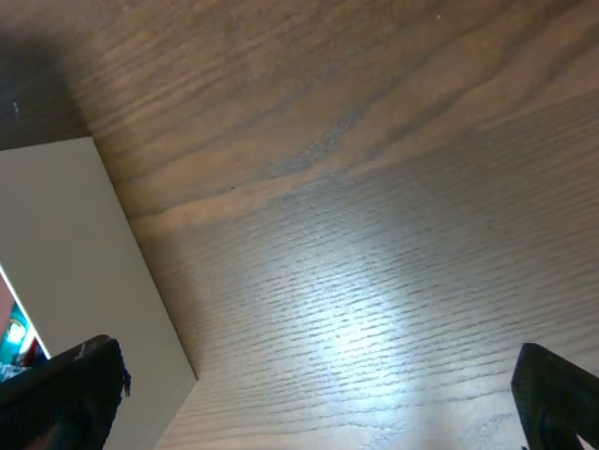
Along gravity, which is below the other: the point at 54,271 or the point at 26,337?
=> The point at 26,337.
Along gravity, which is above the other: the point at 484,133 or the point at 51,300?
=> The point at 51,300.
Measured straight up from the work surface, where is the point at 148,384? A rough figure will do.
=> 0.04 m.
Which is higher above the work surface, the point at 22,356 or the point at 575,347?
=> The point at 22,356.
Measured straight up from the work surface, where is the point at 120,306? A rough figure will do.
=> 0.04 m.
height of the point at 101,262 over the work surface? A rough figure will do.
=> 0.04 m.
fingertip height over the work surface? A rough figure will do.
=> 0.15 m.
